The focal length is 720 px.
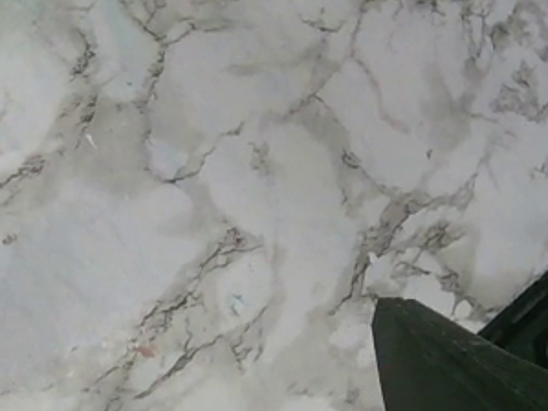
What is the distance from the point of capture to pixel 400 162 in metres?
0.40

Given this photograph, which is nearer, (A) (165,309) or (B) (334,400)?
(A) (165,309)

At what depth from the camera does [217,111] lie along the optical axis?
317 millimetres

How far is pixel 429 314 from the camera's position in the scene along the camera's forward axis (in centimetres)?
13.4

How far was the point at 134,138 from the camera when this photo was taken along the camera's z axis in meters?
0.29

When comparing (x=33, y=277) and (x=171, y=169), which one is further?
(x=171, y=169)

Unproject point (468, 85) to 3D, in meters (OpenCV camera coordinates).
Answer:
(0.119, -0.074, 0.461)

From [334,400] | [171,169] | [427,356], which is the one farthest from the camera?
[334,400]

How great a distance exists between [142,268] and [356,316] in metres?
0.12

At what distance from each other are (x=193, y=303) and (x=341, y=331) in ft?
0.29

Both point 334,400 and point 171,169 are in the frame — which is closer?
point 171,169

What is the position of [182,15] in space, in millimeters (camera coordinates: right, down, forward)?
(-40, -82, 313)

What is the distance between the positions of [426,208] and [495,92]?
119mm

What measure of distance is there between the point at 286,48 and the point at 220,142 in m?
0.07

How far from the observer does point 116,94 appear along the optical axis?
0.28m

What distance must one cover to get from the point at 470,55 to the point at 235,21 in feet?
0.64

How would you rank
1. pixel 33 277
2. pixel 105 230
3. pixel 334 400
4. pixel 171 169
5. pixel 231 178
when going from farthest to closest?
pixel 334 400 → pixel 231 178 → pixel 171 169 → pixel 105 230 → pixel 33 277

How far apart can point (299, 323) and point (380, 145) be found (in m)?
0.12

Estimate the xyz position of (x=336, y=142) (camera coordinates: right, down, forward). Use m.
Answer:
(0.030, -0.032, 0.368)

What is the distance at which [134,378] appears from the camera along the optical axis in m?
0.27

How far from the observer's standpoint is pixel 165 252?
0.29 metres

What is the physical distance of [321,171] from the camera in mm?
357

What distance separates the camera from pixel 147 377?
0.892 ft
